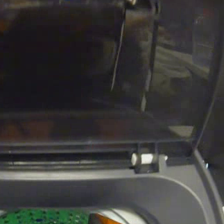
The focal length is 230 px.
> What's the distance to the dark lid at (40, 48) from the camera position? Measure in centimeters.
That's 19.4 cm.
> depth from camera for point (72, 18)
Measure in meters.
Depth: 0.186 m.
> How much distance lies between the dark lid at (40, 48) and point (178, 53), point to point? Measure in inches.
That's roughly 5.5 in.
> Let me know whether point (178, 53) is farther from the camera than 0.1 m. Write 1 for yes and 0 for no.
1
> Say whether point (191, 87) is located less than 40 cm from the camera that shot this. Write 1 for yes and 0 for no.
1
